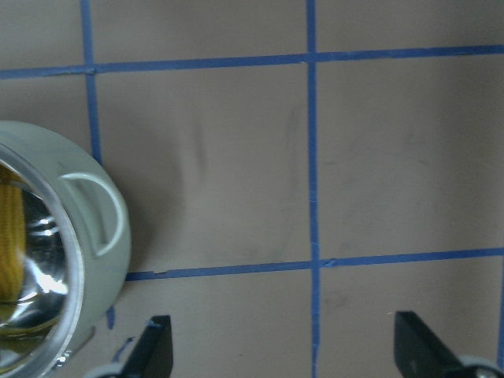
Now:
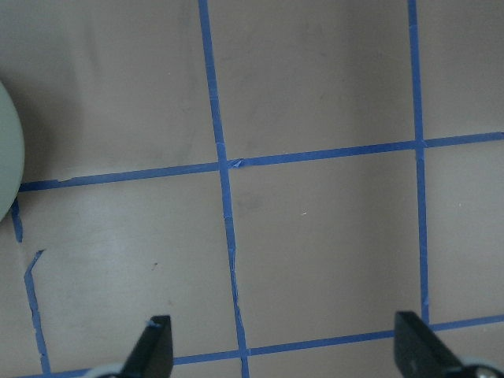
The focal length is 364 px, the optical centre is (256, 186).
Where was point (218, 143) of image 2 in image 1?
[313, 243]
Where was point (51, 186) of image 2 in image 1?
[146, 277]
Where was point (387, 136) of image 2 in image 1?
[477, 243]
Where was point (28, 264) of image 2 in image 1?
[117, 350]
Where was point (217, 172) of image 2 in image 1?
[309, 270]
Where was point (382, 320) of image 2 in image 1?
out of view
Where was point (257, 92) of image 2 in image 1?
[356, 196]
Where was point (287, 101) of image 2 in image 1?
[383, 206]
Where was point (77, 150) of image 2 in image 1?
[175, 243]
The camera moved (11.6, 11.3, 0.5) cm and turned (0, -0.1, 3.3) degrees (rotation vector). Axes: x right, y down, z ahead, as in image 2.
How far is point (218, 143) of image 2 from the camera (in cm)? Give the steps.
Same point in image 1: (313, 243)
Lens distortion: small
With the camera's turn undone = (313, 243) rotated by (0, 0.1, -3.3) degrees = (317, 240)
Disparity in x = 317 - 218 = 99 px
Pixels from centre = 317 - 256 = 61 px
Depth = (focal length * move right - pixels from centre * move ahead) / disparity = (364 * 11.6 - 61 * 0.5) / 99 = (4222.4 - 30.5) / 99 = 4191.9 / 99 = 42.3 cm
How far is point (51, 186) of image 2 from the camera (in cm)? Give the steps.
Same point in image 1: (146, 277)
Lens distortion: small
With the camera's turn undone = (146, 277) rotated by (0, 0.1, -3.3) degrees = (152, 283)
Disparity in x = 152 - 51 = 101 px
Pixels from centre = 152 - 256 = -104 px
Depth = (focal length * move right - pixels from centre * move ahead) / disparity = (364 * 11.6 - (-104) * 0.5) / 101 = (4222.4 - (-52)) / 101 = 4274.4 / 101 = 42.3 cm
